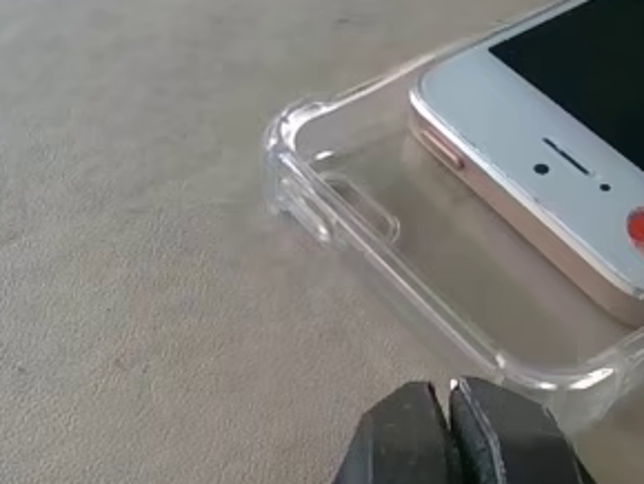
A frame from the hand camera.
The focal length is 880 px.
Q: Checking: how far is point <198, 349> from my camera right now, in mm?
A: 119 mm from the camera.
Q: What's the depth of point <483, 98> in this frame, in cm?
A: Close to 13.0 cm.
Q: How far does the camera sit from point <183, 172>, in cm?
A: The depth is 14.3 cm.
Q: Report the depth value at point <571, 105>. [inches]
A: Somewhere near 5.1 in.
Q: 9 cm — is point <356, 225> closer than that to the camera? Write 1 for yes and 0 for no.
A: 0
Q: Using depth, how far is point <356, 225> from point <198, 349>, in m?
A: It comes to 0.028 m.
